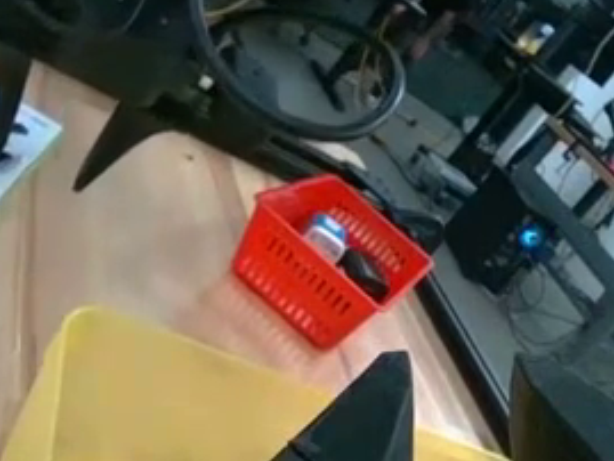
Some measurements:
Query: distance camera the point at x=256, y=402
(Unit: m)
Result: approximately 0.323 m
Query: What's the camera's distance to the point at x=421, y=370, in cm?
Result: approximately 55.9 cm
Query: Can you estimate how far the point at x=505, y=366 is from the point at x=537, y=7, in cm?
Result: approximately 242.5 cm
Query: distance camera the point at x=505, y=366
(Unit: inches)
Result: approximately 116.6 in
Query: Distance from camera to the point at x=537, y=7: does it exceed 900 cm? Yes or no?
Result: no
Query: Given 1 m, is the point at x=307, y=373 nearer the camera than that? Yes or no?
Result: yes
